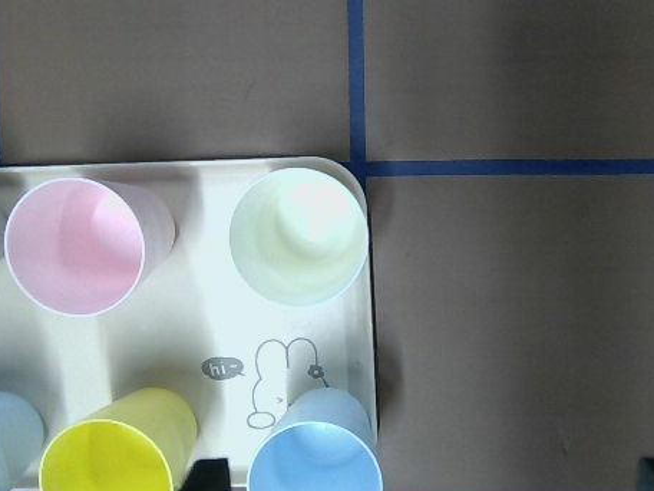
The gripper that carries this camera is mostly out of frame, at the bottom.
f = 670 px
1. Does pointing the jaws straight at the cup at pixel (316, 487) require an upward or a downward shift in the gripper camera image?
down
2. How should I move, left or right, to get my gripper in line with the cup at pixel (316, 487)?
left
3. Teleop check — nudging the hand 4 in forward, would it still be short of the cup at pixel (316, 487)? (Y/N)
Y
